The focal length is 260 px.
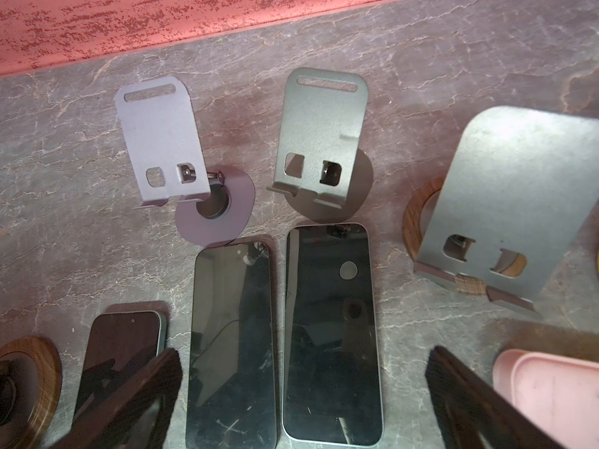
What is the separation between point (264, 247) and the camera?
225mm

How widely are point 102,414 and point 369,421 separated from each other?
0.166 meters

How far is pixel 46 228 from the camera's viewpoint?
29.0cm

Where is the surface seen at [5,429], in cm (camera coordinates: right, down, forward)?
(-24.3, 15.8, 21.6)

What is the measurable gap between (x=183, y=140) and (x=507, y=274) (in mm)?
229

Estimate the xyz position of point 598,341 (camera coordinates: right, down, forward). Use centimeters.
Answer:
(20.0, 7.4, 17.3)

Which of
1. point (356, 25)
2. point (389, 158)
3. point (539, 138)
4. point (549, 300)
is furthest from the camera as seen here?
point (356, 25)

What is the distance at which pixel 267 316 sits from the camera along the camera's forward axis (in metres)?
0.208

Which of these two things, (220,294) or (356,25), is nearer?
(220,294)

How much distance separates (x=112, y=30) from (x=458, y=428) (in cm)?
54.8

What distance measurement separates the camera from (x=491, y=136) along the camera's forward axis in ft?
0.444

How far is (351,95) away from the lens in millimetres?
166

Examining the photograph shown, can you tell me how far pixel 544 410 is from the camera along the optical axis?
144mm

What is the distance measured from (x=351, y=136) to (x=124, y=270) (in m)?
0.244

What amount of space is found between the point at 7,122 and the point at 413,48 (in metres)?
0.555

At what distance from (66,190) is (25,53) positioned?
0.294 m

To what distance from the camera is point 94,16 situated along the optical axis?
0.353 m

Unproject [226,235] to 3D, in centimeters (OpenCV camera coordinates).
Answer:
(-7.0, 0.9, 24.7)

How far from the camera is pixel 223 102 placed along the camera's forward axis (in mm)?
303

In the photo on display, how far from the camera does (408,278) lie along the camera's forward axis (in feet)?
0.678

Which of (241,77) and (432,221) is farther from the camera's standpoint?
(241,77)

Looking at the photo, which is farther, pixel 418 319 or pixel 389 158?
pixel 389 158

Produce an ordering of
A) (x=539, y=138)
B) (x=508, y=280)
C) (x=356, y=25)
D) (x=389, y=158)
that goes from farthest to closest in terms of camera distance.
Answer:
(x=356, y=25), (x=389, y=158), (x=508, y=280), (x=539, y=138)
